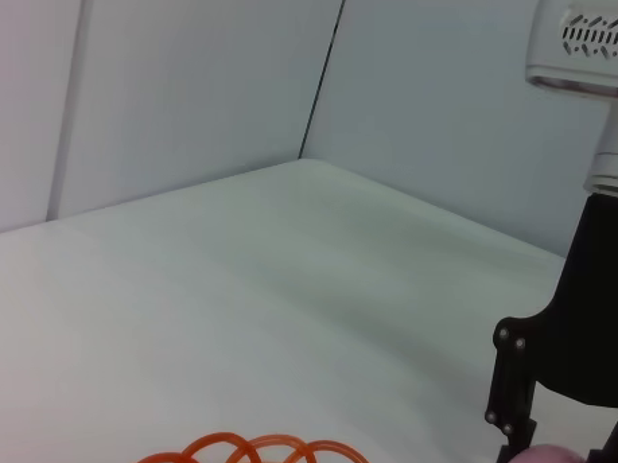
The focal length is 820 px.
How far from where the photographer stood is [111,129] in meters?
0.587

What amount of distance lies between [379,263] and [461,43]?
0.881ft

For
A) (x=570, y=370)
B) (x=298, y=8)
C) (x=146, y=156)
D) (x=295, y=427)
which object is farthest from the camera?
(x=298, y=8)

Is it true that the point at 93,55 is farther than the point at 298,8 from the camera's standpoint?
No

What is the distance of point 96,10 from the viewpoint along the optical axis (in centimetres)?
52.9

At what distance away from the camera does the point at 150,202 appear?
648mm

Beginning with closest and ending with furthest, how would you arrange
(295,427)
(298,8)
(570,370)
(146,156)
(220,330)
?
(570,370) < (295,427) < (220,330) < (146,156) < (298,8)

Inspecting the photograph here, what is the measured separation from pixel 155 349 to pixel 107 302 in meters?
0.054

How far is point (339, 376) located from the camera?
0.478 m

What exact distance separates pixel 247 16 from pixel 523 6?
0.266 m

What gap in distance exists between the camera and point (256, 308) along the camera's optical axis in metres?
0.527

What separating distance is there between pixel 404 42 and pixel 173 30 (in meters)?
0.294

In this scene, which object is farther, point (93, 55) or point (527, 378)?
point (93, 55)

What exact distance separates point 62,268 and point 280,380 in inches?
6.19

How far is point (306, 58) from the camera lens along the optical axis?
809mm

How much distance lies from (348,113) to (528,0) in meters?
0.211

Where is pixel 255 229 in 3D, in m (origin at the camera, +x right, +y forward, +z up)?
(-0.043, 0.652, 0.002)

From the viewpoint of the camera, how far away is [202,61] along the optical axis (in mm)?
655

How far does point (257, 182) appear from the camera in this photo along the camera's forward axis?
0.765 meters

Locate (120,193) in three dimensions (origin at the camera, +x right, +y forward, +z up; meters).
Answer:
(-0.143, 0.626, 0.029)

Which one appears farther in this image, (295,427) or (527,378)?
(295,427)

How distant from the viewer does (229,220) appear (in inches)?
25.95

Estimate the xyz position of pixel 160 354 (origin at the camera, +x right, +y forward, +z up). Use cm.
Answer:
(-8.1, 44.9, -6.7)
